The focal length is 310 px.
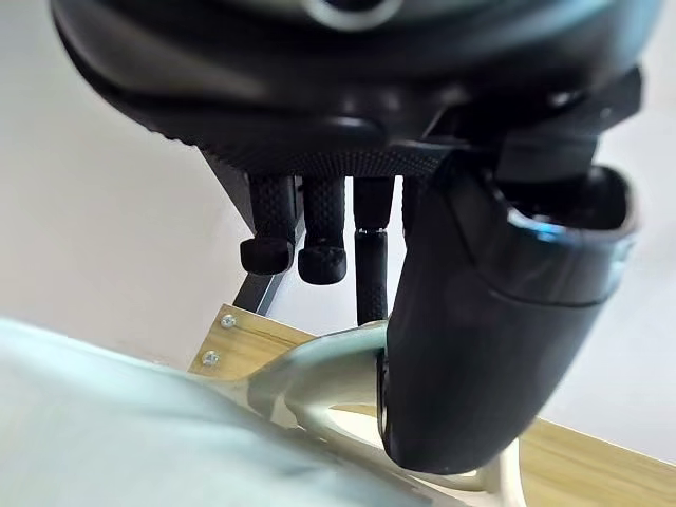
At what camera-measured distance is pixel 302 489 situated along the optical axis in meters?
0.085

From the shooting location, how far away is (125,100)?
0.043m

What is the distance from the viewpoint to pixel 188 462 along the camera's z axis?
8.6 centimetres

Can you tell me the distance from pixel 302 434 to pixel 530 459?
0.350 ft

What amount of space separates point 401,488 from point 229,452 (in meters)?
0.048

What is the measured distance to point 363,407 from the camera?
10.9cm

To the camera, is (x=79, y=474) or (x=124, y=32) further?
(x=79, y=474)

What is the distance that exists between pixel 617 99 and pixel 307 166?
0.048 m

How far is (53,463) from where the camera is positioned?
3.44 inches

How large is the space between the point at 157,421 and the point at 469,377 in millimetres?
74

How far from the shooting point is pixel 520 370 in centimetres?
4.6

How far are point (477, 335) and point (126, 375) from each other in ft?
0.293

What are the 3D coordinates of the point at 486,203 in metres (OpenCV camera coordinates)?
(0.020, -0.010, 0.046)

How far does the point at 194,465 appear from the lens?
89 mm

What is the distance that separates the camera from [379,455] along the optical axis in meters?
0.095

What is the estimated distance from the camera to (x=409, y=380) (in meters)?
0.058

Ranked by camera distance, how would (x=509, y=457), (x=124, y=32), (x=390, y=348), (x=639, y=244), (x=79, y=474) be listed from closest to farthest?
(x=124, y=32) < (x=390, y=348) < (x=79, y=474) < (x=509, y=457) < (x=639, y=244)

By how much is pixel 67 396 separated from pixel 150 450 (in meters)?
0.030

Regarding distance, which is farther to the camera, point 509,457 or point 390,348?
point 509,457

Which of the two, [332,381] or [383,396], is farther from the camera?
[332,381]

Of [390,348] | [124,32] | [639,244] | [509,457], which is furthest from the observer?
[639,244]

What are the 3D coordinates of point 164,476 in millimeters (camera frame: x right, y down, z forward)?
(-54, 59, 90)

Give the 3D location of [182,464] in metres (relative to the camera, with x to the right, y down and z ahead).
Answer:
(-0.049, 0.056, 0.091)
